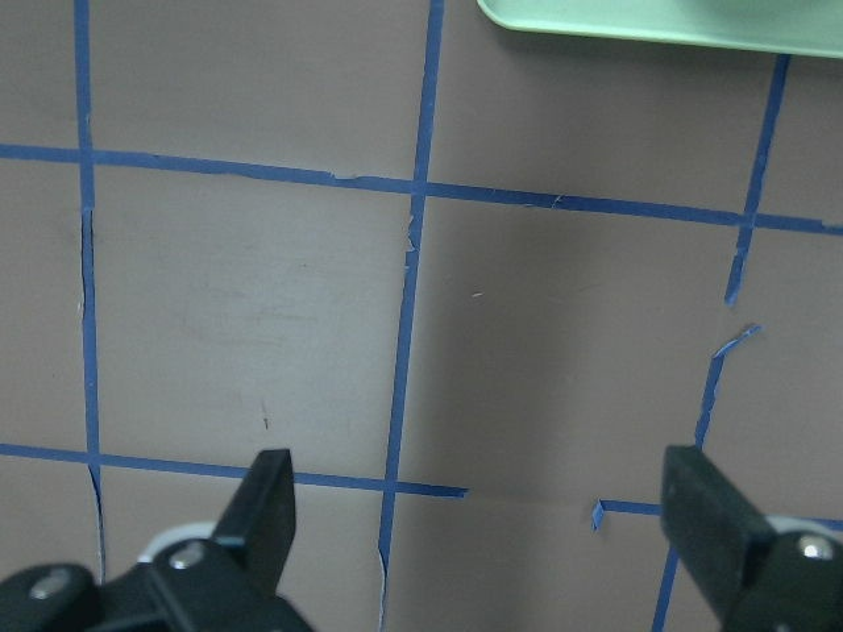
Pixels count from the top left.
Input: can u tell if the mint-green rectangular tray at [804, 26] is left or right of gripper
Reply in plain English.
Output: To bring the tool in line with the mint-green rectangular tray at [804, 26], nudge it right.
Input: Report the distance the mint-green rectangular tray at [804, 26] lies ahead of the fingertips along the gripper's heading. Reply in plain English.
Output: The gripper's remaining advance to be level with the mint-green rectangular tray at [804, 26] is 30.0 cm.
